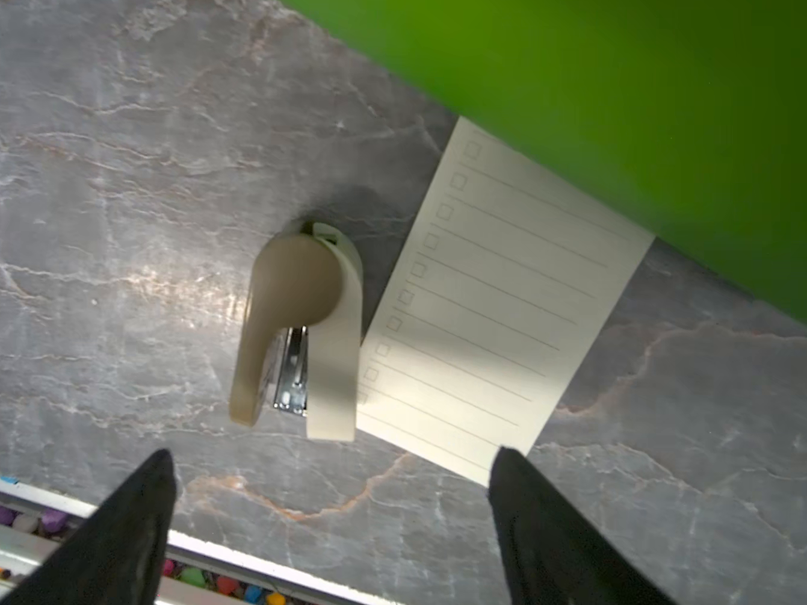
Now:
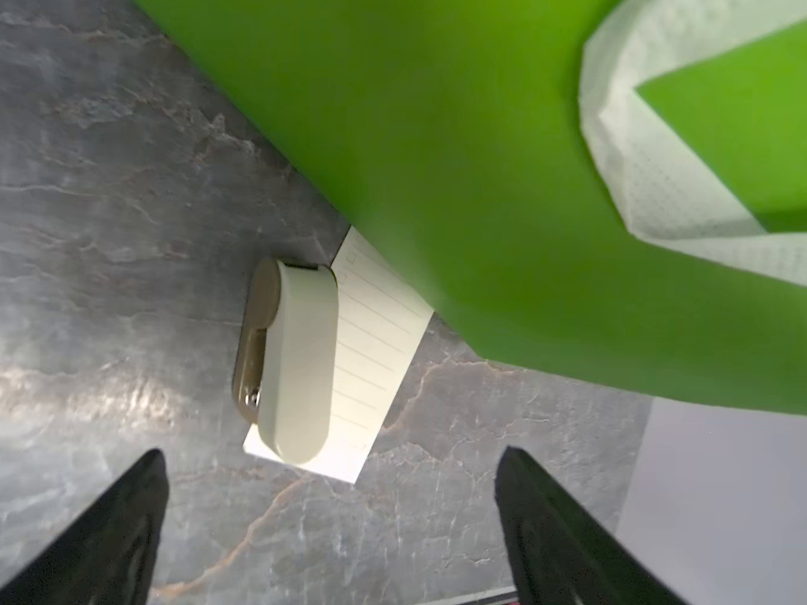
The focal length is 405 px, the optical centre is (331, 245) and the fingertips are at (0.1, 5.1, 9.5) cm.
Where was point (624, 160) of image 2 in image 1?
out of view
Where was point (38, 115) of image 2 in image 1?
[113, 37]
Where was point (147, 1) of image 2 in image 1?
out of view
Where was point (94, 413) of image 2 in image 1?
[197, 323]
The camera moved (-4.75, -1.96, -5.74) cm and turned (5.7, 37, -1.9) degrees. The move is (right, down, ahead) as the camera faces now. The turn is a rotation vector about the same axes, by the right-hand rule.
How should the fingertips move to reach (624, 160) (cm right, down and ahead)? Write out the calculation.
Match in image 1: out of view, so can't triangulate
Depth: about 7.9 cm
Right of the camera: about 5.7 cm
Down from the camera: about -1.5 cm
From the fingertips = (right, down, depth) - fingertips = (5.7, -1.5, 7.9) - (0.1, 5.1, 9.5) = (5.6, -6.6, -1.6) cm
Between the fingers? no
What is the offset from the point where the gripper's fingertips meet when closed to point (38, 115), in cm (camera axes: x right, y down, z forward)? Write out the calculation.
Match in image 1: (113, 37)
Lens distortion: small
Corrected for the turn = (113, 37) rotated by (-5.7, -37, 1.9) degrees = (-466, -112)
Disparity in x = -466 - 38 = -504 px
Pixels from centre = -466 - 331 = -797 px
Depth = (focal length * move right - pixels from centre * move ahead) / disparity = (405 * (-4.75) - (-797) * (-5.74)) / (-504) = (-1923.75 - 4574.78) / (-504) = -6498.53 / (-504) = 12.9 cm
Right of the camera: about -9.4 cm
Down from the camera: about -3.9 cm
From the fingertips = (right, down, depth) - fingertips = (-9.4, -3.9, 12.9) - (0.1, 5.1, 9.5) = (-9.5, -9.0, 3.4) cm
Between the fingers? no
